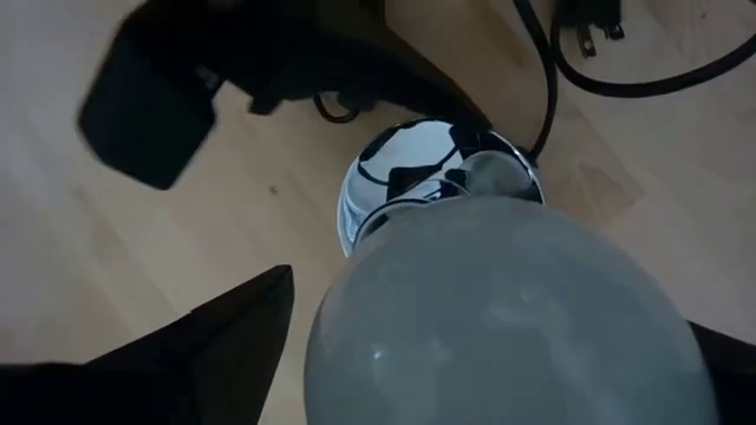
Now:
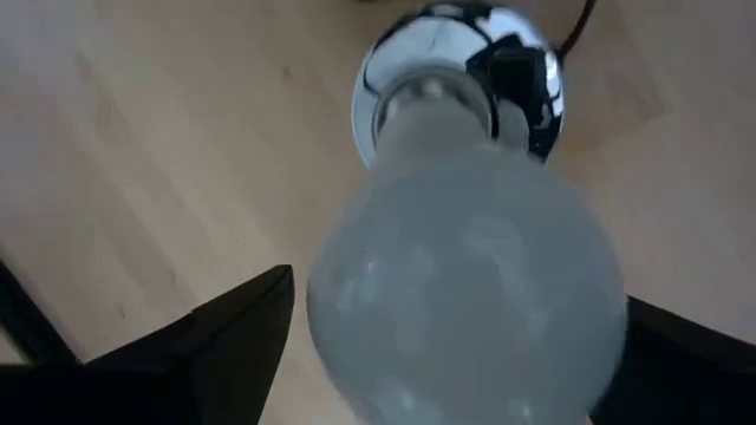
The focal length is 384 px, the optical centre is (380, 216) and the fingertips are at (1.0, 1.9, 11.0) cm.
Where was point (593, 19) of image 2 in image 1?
[556, 125]
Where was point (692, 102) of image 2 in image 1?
[672, 187]
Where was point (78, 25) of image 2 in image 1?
[77, 160]
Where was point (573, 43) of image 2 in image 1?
[542, 146]
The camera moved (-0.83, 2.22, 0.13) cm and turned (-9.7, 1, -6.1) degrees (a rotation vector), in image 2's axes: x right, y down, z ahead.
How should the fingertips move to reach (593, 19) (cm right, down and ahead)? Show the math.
In image 1: (556, 125)
Lens distortion: small
Corrected for the turn = (556, 125) rotated by (9.7, -1, 6.1) degrees = (569, 74)
Shift in y = 74 - 19 = 55 px
Pixels from centre = 74 - 216 = -142 px
Depth = (focal length * move down - pixels from centre * move ahead) / shift = (384 * 2.22 - (-142) * 0.13) / 55 = (852.48 - (-18.46)) / 55 = 870.94 / 55 = 15.8 cm
Right of the camera: about 8.9 cm
Down from the camera: about -8.2 cm
Offset = (right, down, depth) - fingertips = (8.9, -8.2, 15.8) - (1.0, 1.9, 11.0) = (7.9, -10.1, 4.8) cm
If I closed now, would that point be between the fingertips? no
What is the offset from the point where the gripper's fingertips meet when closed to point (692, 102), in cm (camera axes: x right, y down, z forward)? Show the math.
In image 1: (672, 187)
Lens distortion: small
Corrected for the turn = (672, 187) rotated by (9.7, -1, 6.1) degrees = (672, 153)
Shift in y = 153 - 102 = 51 px
Pixels from centre = 153 - 216 = -63 px
Depth = (focal length * move down - pixels from centre * move ahead) / shift = (384 * 2.22 - (-63) * 0.13) / 51 = (852.48 - (-8.19)) / 51 = 860.67 / 51 = 16.9 cm
Right of the camera: about 13.9 cm
Down from the camera: about -5.1 cm
Offset = (right, down, depth) - fingertips = (13.9, -5.1, 16.9) - (1.0, 1.9, 11.0) = (12.9, -7.0, 5.9) cm
If I closed now, would that point be between the fingertips? no
